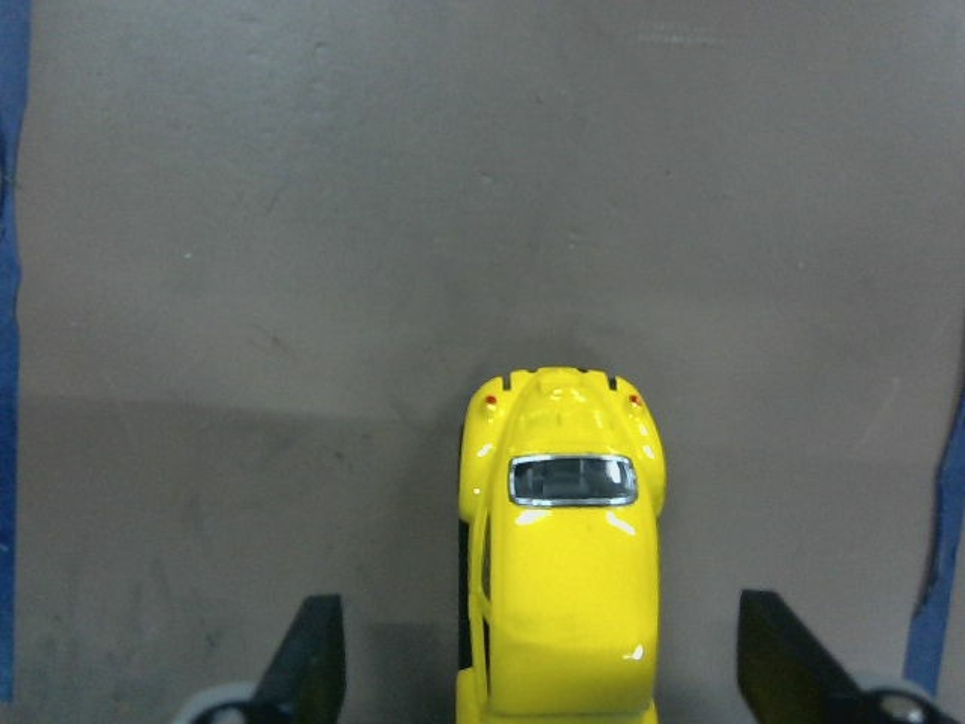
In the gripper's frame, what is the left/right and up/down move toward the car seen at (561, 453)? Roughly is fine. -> right: 0 centimeters, up: 4 centimeters
